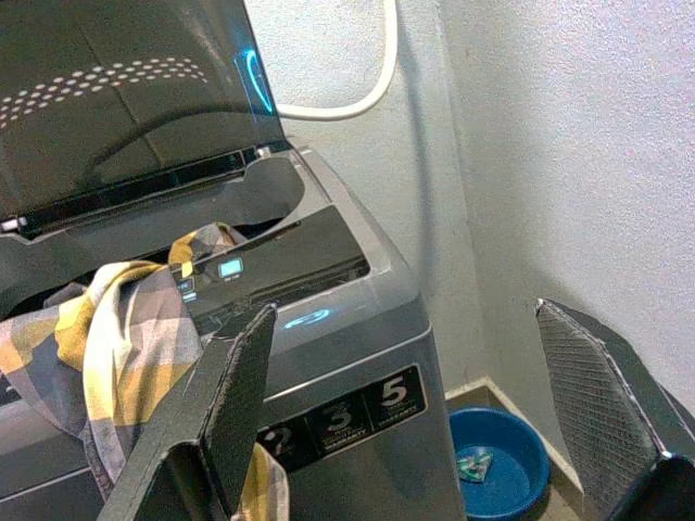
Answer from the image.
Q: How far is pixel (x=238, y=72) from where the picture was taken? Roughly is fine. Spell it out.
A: Fifty-seven centimetres
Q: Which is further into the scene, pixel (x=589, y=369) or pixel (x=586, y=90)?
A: Pixel (x=586, y=90)
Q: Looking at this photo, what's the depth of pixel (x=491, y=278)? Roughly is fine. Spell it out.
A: Eighty-nine centimetres
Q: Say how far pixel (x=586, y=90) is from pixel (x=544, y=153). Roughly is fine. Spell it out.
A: Twelve centimetres
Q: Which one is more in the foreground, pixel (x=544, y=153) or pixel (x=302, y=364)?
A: Pixel (x=302, y=364)
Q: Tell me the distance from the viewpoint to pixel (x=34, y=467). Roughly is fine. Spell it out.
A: Twenty-six centimetres
